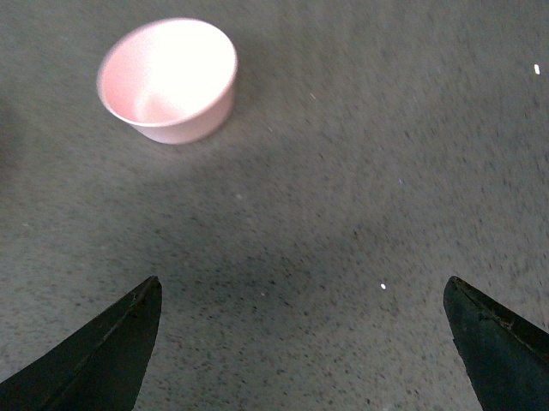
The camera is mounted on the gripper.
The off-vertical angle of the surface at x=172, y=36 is 25 deg.
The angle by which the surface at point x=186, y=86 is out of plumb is 89 deg.
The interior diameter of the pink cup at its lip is 11.6 centimetres.
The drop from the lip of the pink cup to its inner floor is 4.2 centimetres.
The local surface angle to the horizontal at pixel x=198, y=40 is 67 deg.
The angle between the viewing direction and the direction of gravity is 26 deg.
